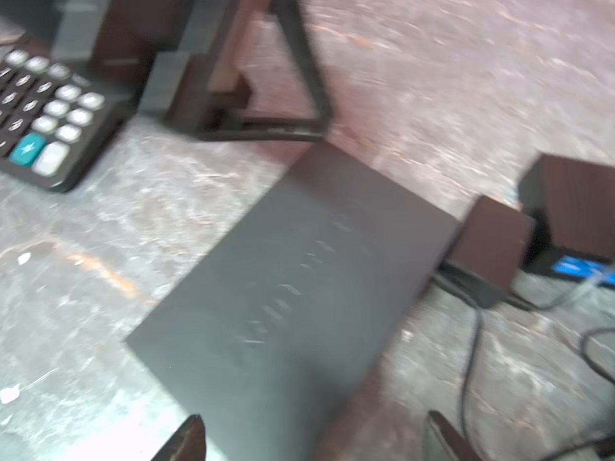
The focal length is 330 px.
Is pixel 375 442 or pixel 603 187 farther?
pixel 603 187

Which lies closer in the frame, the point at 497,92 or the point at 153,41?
the point at 153,41

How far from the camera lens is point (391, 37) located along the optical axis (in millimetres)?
304

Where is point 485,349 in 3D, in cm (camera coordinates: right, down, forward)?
(9.7, 6.1, 17.7)

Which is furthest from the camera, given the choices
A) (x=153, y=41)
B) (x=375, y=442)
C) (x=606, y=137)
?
(x=606, y=137)

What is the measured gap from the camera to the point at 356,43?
0.990 ft

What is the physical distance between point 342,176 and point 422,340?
100 millimetres

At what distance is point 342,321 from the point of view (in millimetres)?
163

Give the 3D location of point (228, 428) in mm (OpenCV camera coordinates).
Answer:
(-35, 83, 144)

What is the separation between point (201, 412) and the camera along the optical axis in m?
0.15

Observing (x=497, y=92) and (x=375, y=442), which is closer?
(x=375, y=442)

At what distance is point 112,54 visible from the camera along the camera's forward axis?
87 mm

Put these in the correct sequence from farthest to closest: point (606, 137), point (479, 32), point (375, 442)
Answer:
point (479, 32) → point (606, 137) → point (375, 442)

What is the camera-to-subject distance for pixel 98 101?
0.24 meters

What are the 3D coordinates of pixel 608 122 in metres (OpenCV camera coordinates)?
(0.224, -0.075, 0.248)

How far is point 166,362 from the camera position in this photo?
159 mm

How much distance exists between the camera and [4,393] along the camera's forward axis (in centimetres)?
17.7

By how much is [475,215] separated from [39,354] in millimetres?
256

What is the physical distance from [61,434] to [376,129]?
0.858 ft

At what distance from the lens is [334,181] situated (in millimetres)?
202

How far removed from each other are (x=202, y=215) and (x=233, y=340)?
9.3 cm

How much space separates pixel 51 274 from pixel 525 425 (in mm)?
282
